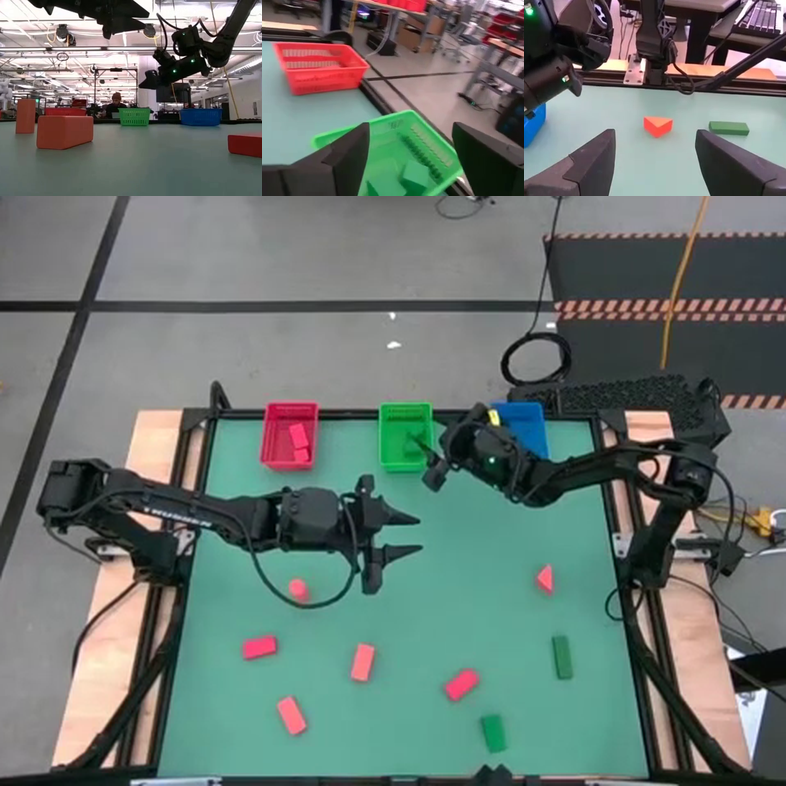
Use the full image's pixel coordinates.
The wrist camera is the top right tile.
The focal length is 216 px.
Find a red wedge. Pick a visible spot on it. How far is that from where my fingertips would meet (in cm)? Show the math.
Where the fingertips would meet: at (655, 142), depth: about 11.0 cm
Red wedge: at (658, 125), depth: about 42.1 cm
Forward = object depth - fingertip depth = 42.1 - 11.0 = 31.1 cm
Right of the fingertips: about 3.4 cm
Down from the fingertips: about 2.2 cm
Total distance = sqrt(forward^2 + right^2 + down^2) = sqrt(31.1^2 + 3.4^2 + 2.2^2) = 31.4 cm
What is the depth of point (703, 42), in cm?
80.7
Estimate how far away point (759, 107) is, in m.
0.509
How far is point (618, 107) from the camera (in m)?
0.507
